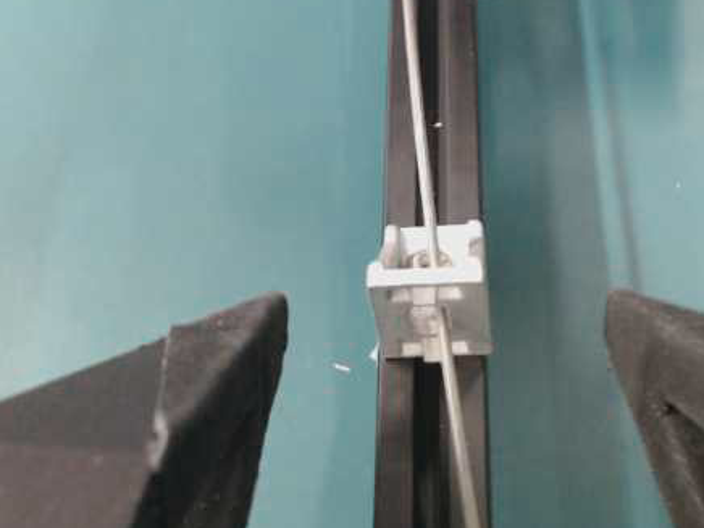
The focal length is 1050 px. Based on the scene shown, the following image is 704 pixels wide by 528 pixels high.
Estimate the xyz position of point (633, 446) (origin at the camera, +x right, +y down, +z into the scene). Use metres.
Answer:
(0.058, 0.037, 0.215)

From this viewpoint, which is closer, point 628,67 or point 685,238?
point 685,238

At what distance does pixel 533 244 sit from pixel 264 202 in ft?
0.219

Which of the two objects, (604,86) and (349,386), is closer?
(349,386)

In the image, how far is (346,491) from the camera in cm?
21.7

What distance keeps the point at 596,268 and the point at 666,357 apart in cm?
11.9

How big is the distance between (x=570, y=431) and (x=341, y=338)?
54 millimetres

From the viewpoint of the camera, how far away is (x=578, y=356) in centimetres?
22.8

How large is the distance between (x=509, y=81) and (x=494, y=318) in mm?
70

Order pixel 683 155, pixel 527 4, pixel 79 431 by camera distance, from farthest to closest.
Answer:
pixel 527 4 → pixel 683 155 → pixel 79 431

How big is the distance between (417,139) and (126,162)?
0.308 ft

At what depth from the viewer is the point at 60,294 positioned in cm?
25.3

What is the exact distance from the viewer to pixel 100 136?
0.911ft

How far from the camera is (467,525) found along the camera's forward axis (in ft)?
0.568

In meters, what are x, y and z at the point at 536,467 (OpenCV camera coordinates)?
(0.038, 0.042, 0.215)

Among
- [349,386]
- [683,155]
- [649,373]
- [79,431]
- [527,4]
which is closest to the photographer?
[79,431]

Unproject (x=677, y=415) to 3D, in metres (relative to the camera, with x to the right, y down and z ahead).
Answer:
(0.039, 0.018, 0.127)

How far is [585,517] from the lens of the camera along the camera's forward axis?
8.21 inches

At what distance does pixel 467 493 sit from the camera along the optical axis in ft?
0.577

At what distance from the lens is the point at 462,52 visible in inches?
9.05

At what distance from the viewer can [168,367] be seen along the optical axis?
0.333ft

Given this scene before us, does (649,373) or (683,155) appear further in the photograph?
(683,155)

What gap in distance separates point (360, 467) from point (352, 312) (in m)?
0.038
